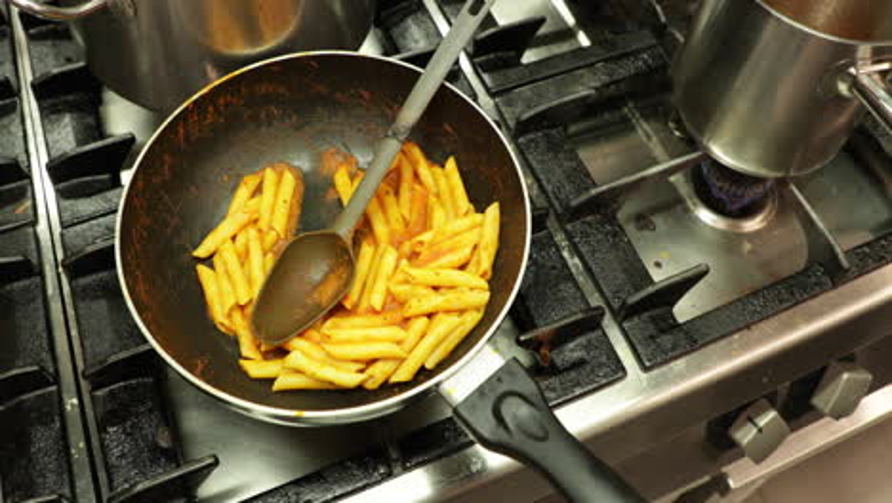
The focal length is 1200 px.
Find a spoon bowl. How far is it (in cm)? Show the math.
Pixel: (304, 286)
Endpoints: (260, 340), (342, 237)
Span in the image = √((342 − 260)² + (340 − 237)²) = 132 px
Real span ≈ 9.3 cm
Distance from the camera = focal length × real span / span in the image = 1200 × 9.3 / 132 = 84.5 cm
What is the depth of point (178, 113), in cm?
86.7
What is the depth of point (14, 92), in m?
0.928
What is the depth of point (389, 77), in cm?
91.6
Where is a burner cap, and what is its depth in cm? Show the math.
Pixel: (730, 189)
Endpoints: (692, 178), (767, 201)
Span in the image = √((767 − 692)² + (201 − 178)²) = 78 px
Real span ≈ 6.1 cm
Distance from the camera = focal length × real span / span in the image = 1200 × 6.1 / 78 = 93.8 cm
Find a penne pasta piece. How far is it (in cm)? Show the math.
Pixel: (446, 301)
Endpoints: (403, 307), (488, 296)
Span in the image = √((488 − 403)² + (307 − 296)²) = 86 px
Real span ≈ 6.0 cm
Distance from the camera = focal length × real span / span in the image = 1200 × 6.0 / 86 = 83.7 cm
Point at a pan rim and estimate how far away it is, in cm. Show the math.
Pixel: (336, 412)
Endpoints: (119, 279), (519, 286)
Span in the image = √((519 − 119)² + (286 − 279)²) = 400 px
Real span ≈ 25.4 cm
Distance from the camera = focal length × real span / span in the image = 1200 × 25.4 / 400 = 76.2 cm
